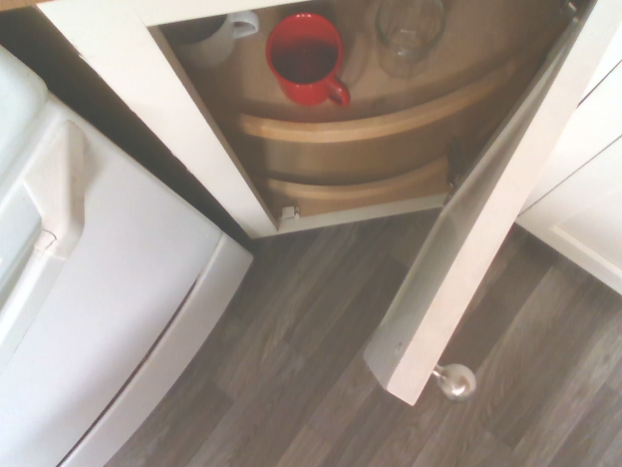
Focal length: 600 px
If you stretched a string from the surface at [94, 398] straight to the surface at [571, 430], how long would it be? Approximately 794 millimetres.
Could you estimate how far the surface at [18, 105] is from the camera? 432 millimetres or so.
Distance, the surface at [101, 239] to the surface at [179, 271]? I get 211 millimetres.
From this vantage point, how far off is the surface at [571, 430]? Its depth is about 1060 millimetres.
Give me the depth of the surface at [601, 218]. Depth: 846 millimetres.
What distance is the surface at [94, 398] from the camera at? Approximately 750 millimetres.
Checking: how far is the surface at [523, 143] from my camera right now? The surface at [523, 143] sits about 355 millimetres away.
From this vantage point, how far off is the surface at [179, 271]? It's roughly 784 millimetres from the lens.
